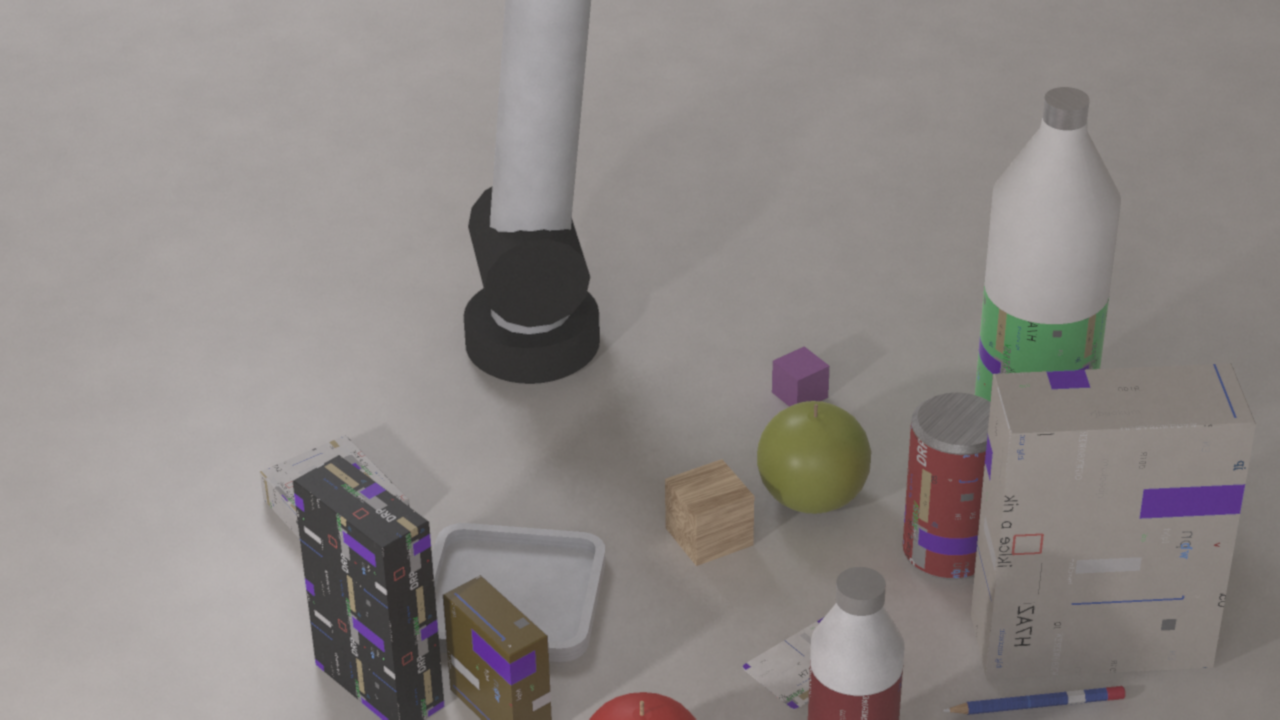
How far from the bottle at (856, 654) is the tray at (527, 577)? About 0.3 m.
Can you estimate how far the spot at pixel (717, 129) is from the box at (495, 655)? Roughly 0.8 m.
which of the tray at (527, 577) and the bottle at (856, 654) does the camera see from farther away The farther one is the tray.
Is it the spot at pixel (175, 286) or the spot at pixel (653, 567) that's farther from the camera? That would be the spot at pixel (175, 286).
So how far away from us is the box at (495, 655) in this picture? The box at (495, 655) sits about 1.6 m away.
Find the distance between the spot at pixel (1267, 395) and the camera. The spot at pixel (1267, 395) sits about 1.9 m away.
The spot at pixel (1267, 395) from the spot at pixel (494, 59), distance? About 0.8 m apart.
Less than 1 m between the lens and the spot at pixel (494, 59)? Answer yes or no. no
